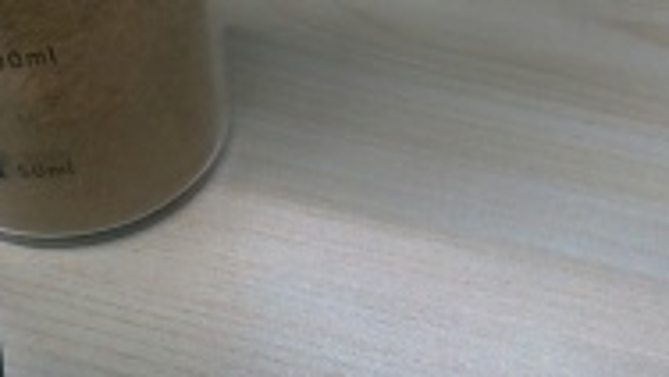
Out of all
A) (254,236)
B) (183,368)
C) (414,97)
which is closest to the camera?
(183,368)

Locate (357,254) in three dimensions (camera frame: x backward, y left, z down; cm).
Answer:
(-17.4, -0.5, 1.5)

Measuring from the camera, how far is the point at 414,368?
6.11 inches

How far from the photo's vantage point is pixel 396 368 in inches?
6.11

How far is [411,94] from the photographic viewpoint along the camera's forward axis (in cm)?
21.0

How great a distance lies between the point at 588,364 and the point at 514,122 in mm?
71

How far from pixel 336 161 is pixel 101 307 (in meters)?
0.07

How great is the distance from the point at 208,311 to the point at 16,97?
0.188 ft

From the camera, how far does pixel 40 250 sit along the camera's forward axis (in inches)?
6.80

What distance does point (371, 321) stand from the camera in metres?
0.16

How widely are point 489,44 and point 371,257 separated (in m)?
0.08

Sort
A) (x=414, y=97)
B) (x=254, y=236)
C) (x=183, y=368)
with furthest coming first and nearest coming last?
(x=414, y=97) → (x=254, y=236) → (x=183, y=368)

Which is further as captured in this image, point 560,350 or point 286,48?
point 286,48

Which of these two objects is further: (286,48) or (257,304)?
(286,48)

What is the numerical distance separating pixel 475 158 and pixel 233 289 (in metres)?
0.07

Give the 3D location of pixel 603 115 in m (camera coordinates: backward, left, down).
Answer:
(-0.206, -0.070, -0.019)

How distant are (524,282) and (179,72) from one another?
0.09m

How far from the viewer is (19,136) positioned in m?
0.15

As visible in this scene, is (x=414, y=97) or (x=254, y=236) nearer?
(x=254, y=236)

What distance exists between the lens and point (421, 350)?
0.16 m

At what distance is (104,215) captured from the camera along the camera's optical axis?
17.0 centimetres

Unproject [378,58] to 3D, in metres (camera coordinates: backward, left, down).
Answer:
(-0.220, -0.012, -0.036)

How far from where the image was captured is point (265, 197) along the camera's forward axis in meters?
0.18
